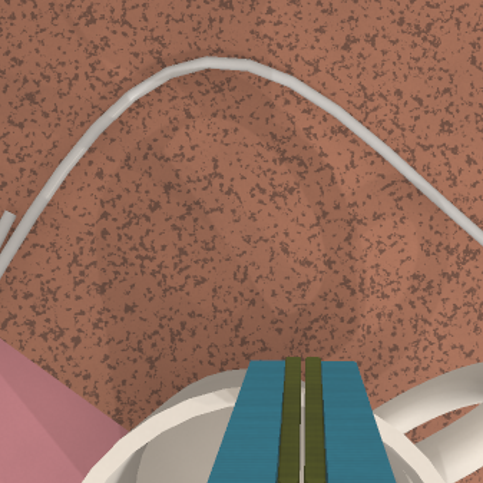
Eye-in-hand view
Query: Tell me the distance between the camera and point [86, 303].
1) 0.198 m
2) 0.097 m
Result: 1
Query: In the photo, does point [86, 303] appear to the left of the hand?
1) Yes
2) No
Result: 1
Query: Determine how far the end effector tips are from point [480, 370].
1) 0.071 m
2) 0.110 m
Result: 1
